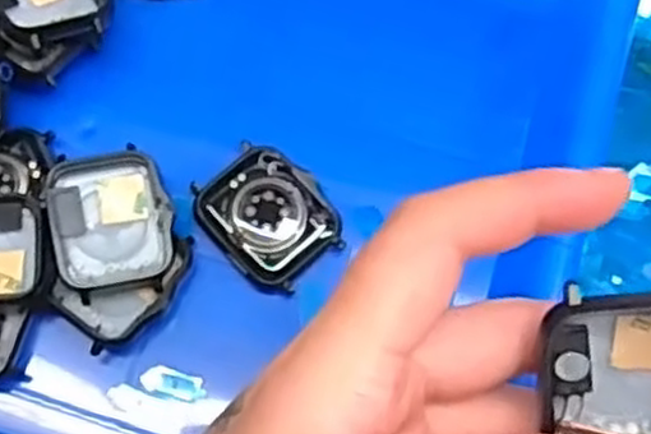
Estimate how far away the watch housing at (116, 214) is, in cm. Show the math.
Edges: (110, 154), (110, 288)
True size ≈ 4.4 cm
Size in pixels = 288 − 154 = 134 px
Focal length ≈ 890 px
Depth = focal length × true size / size in pixels = 890 × 4.4 / 134 = 29.2 cm
